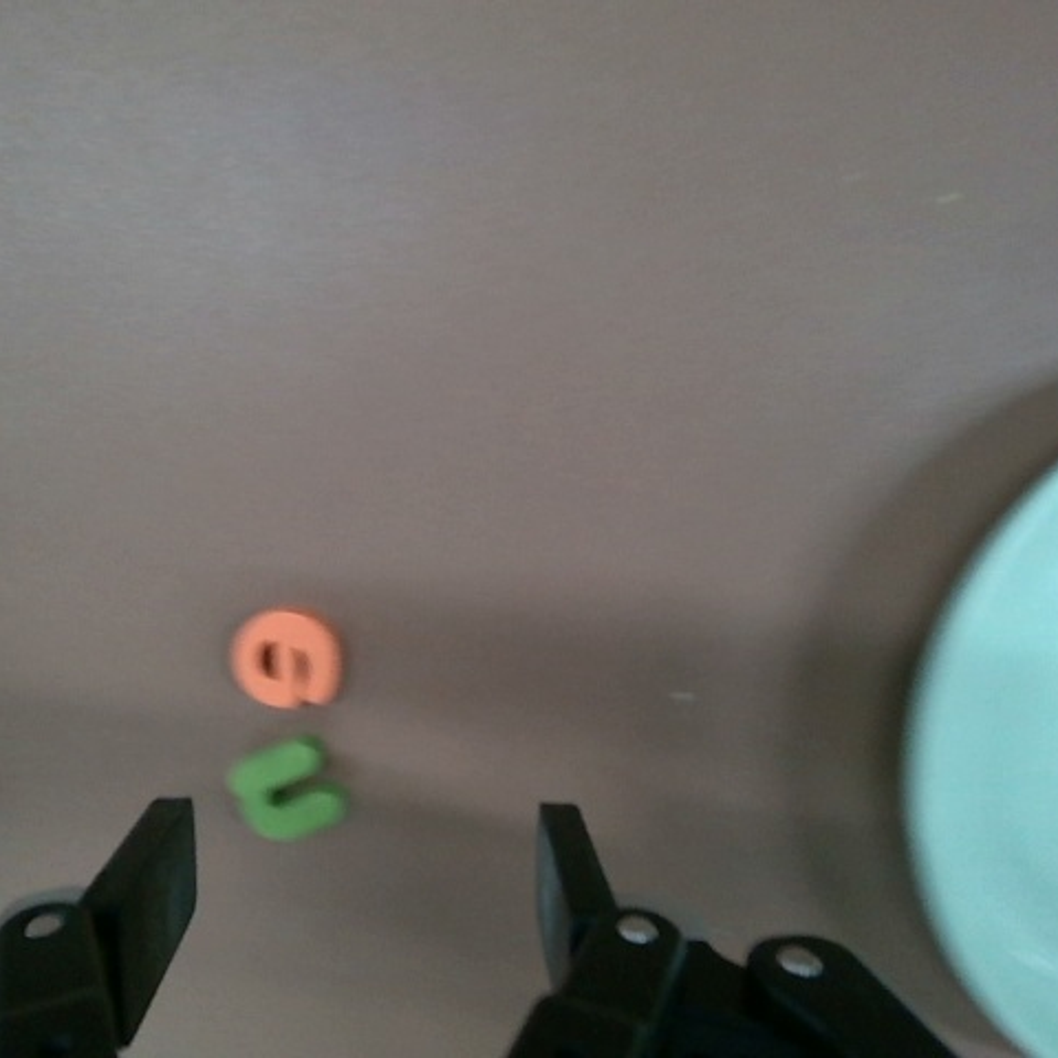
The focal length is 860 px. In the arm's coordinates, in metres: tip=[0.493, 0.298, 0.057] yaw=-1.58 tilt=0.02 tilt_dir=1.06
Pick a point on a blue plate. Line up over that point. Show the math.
Blue plate: pixel (1017, 761)
Spot straight below the gripper: (387, 730)
Offset right in the image ≈ 0.162 m
Offset up in the image ≈ -0.007 m
Image right, in the arm's axes = (cos(yaw), sin(yaw)) = (cos(-1.58), sin(-1.58)) = (-0.009, -1.000)
Image up, in the arm's axes = (-sin(yaw), cos(yaw)) = (1.000, -0.009)
Move = offset right × image right + offset up × image up = 0.162 × (-0.009, -1.000) + (-0.007) × (1.000, -0.009) = (-0.008, -0.162) m
Target = tip + move = (0.493, 0.298) + (-0.008, -0.162) = (0.485, 0.136) m
Distance to move = √((-0.008)² + (-0.162)²) = 0.162 m
Lined up before the move (within 0.02 m)? 0.162 ≥ 0.02, so no
